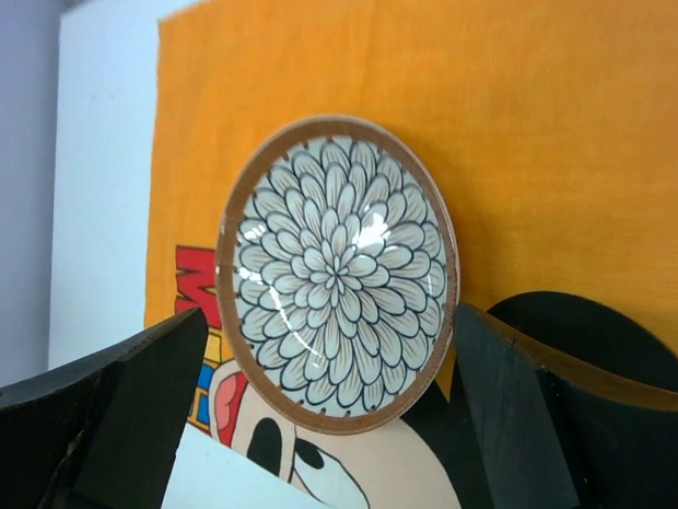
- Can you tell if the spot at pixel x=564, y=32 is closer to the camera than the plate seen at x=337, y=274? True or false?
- True.
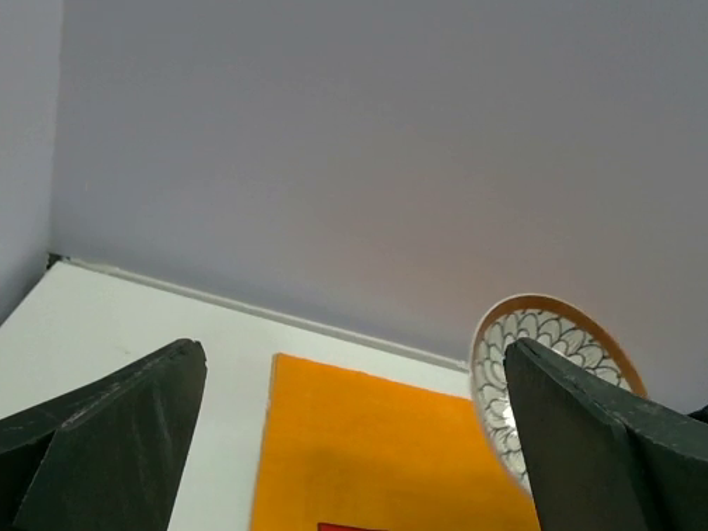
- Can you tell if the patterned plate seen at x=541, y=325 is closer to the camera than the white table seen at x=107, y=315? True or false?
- True.
